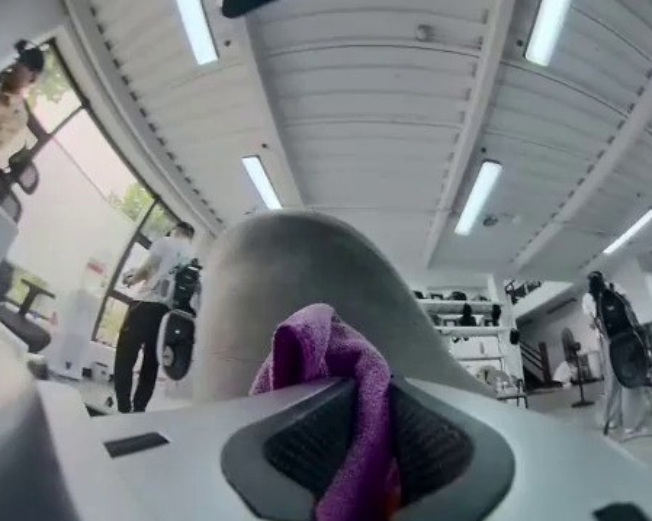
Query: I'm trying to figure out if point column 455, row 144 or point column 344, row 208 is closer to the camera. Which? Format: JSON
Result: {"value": "point column 455, row 144"}
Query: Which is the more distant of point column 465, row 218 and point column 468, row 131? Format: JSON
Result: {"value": "point column 465, row 218"}
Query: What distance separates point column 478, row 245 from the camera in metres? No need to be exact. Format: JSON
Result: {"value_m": 3.4}
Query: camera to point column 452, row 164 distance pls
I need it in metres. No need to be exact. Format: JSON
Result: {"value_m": 2.2}
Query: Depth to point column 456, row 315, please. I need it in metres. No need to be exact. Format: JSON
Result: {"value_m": 3.3}
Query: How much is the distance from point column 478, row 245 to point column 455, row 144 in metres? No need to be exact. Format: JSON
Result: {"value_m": 2.2}
